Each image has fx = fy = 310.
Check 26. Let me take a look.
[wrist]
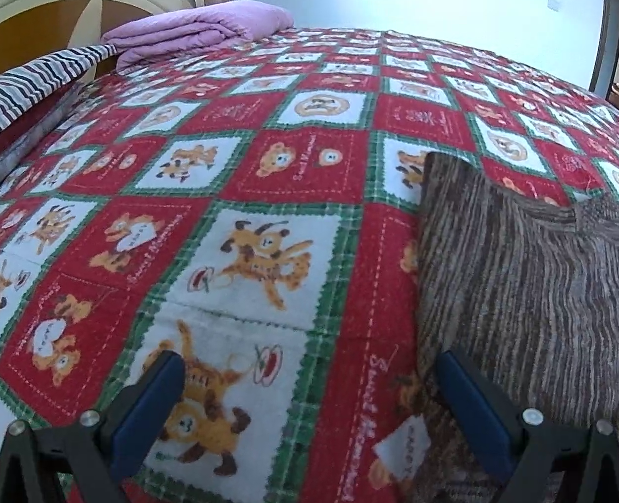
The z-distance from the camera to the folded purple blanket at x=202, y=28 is 59.5 cm.
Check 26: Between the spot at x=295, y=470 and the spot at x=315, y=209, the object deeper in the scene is the spot at x=315, y=209.
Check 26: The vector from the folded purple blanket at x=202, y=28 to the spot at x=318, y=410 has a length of 85.8 cm.
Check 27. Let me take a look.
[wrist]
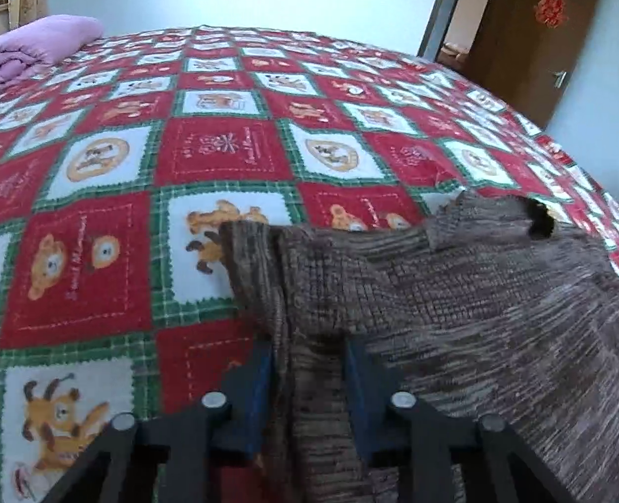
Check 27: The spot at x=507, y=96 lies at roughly 190.5 cm from the camera.
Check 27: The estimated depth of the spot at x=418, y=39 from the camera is 174.4 cm.
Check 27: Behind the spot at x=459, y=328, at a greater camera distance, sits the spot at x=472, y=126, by 26.6 cm.
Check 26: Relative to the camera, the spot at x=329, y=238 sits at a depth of 15.7 cm.
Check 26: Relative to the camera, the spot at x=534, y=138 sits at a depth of 26.5 cm.
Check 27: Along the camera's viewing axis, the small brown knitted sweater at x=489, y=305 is 15.6 cm out.
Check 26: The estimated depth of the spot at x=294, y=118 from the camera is 25.6 cm.
